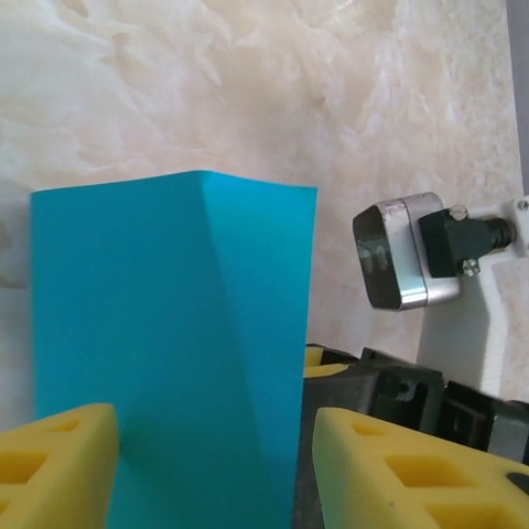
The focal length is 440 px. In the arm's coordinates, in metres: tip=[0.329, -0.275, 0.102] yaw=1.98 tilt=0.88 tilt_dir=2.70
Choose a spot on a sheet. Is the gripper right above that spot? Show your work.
Sheet: at (165, 331)
Where the gripper would land: (57, 376)
Gap right in the picture ≈ -0.008 m, after correcting for the viewing angle (in raw pixels, the point is right of the landing spot)
Gap up in the picture ≈ 0.020 m
Picture right, in the arm's axes = (cos(yaw), sin(yaw)) = (cos(1.98), sin(1.98)) = (-0.398, 0.917)
Picture up, in the arm's axes = (-sin(yaw), cos(yaw)) = (-0.917, -0.398)
Move = gap right × picture right + gap up × picture up = -0.008 × (-0.398, 0.917) + 0.020 × (-0.917, -0.398) = (-0.015, -0.015) m
New position = tip + move = (0.329, -0.275) + (-0.015, -0.015) = (0.314, -0.290) m
Length of the move = √((-0.015)² + (-0.015)²) = 0.021 m
Lined up (within 0.02 m)? 0.021 ≥ 0.02, so no
